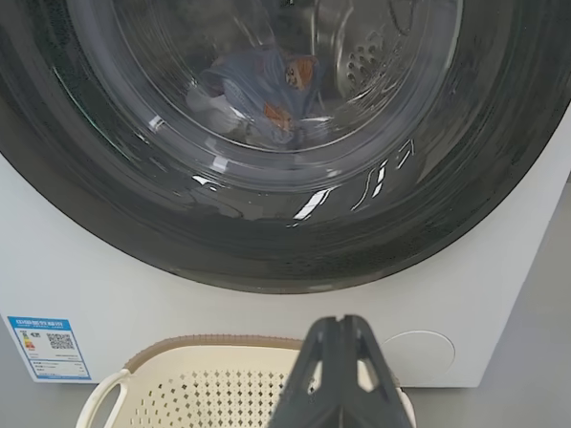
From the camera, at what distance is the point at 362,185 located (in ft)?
1.294

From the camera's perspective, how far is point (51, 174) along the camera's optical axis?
15.41 inches

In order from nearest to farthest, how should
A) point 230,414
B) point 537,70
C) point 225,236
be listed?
1. point 537,70
2. point 225,236
3. point 230,414

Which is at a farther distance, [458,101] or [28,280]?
[28,280]

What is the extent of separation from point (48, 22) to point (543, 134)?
0.374m

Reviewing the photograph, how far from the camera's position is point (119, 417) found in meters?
0.443

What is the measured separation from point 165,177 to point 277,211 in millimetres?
97

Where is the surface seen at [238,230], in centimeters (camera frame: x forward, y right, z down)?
(41.0, -3.9, 1.6)

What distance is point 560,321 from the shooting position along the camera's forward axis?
2.228ft

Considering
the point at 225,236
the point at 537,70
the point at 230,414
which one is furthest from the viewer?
the point at 230,414

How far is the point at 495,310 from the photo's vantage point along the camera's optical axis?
1.610ft

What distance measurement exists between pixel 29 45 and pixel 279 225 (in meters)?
0.222

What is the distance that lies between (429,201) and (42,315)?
16.42 inches

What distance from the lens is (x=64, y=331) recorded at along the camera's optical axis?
20.83 inches

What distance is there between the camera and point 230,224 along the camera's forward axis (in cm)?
40.9

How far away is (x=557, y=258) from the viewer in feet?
2.740

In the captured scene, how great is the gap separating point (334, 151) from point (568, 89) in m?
0.196

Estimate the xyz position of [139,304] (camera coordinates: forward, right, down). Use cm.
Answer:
(50.4, -15.1, 9.6)

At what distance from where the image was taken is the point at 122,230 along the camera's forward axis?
41.5cm

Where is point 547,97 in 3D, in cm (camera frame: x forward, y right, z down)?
(32.4, 19.3, -8.7)

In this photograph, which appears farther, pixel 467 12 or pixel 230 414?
pixel 230 414

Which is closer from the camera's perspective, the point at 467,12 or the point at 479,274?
the point at 467,12

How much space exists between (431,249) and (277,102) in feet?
0.681
